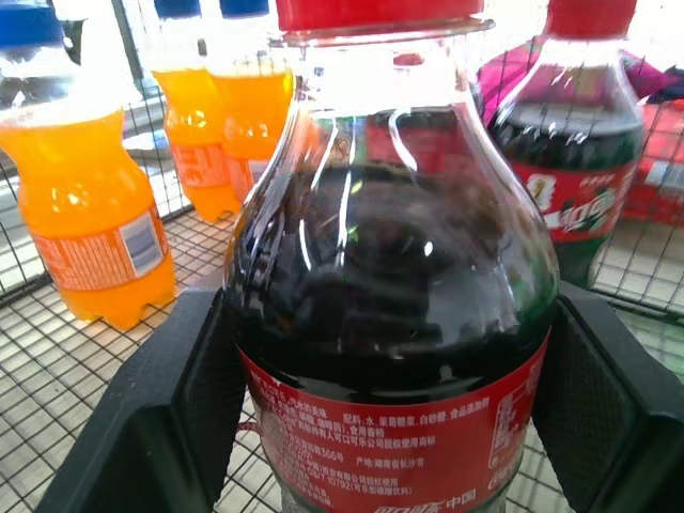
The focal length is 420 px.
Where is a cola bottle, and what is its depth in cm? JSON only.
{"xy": [359, 398], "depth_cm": 5.7}
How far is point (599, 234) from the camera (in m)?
0.180
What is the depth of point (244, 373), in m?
0.073
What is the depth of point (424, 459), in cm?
6.1
